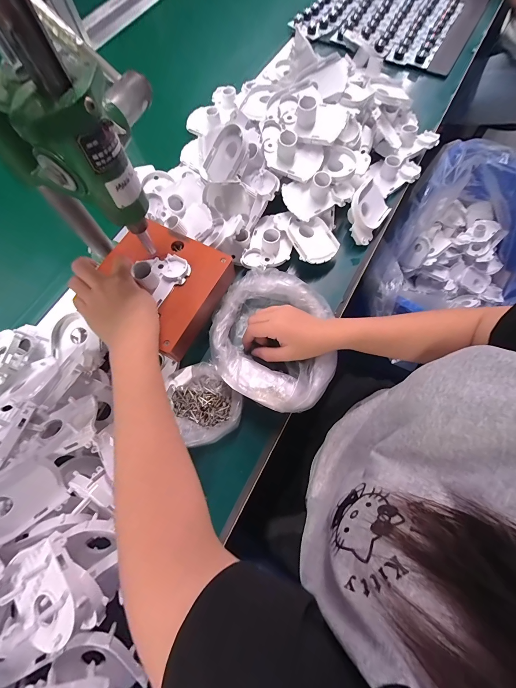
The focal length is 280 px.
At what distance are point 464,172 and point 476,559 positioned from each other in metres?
0.826

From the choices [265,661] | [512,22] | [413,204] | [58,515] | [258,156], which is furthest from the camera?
[512,22]

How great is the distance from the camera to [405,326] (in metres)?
0.366

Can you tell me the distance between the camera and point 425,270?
0.773m

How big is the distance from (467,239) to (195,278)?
814 mm

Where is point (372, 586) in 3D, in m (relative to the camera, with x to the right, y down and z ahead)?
(0.074, 0.157, 0.181)

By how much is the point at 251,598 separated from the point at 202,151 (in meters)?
0.558

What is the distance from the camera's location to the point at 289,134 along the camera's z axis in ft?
1.319

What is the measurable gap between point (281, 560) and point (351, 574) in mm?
347

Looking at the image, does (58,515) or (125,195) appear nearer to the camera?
(125,195)

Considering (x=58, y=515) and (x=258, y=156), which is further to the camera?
(x=258, y=156)

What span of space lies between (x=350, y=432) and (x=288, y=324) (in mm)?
168

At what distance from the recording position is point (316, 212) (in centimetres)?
42.4

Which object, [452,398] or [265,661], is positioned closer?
[265,661]

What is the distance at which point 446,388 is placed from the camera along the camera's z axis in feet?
0.809

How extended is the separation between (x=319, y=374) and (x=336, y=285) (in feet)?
0.488

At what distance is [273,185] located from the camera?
0.407 m

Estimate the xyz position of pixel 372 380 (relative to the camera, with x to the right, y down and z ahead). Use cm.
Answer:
(23.9, 7.7, 58.4)

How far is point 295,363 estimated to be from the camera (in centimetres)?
37.1

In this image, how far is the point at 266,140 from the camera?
1.381 ft

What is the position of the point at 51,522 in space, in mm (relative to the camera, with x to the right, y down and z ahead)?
(-209, 180, 282)

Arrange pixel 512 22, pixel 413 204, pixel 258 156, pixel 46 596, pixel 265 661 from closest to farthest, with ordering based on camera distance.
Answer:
pixel 265 661 → pixel 46 596 → pixel 258 156 → pixel 413 204 → pixel 512 22

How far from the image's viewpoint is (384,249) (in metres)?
0.598
